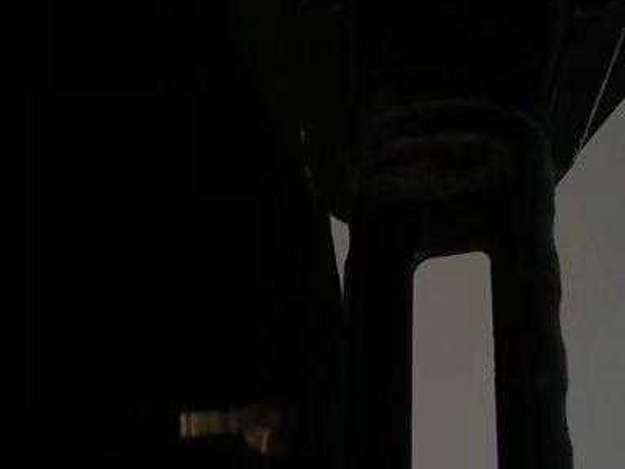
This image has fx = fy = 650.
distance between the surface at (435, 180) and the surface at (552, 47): 1.8 centimetres
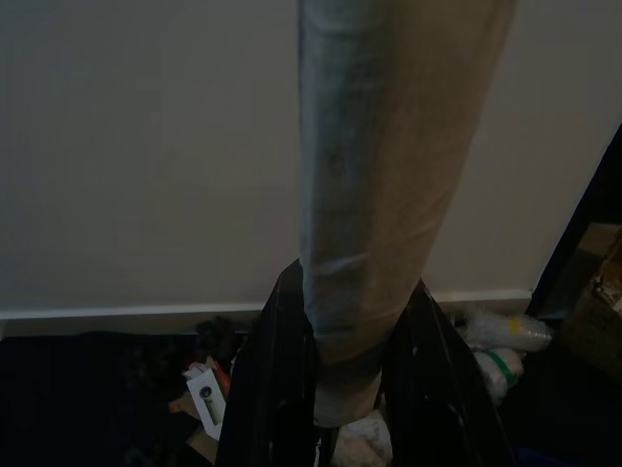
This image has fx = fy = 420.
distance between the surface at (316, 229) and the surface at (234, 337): 51.1 centimetres
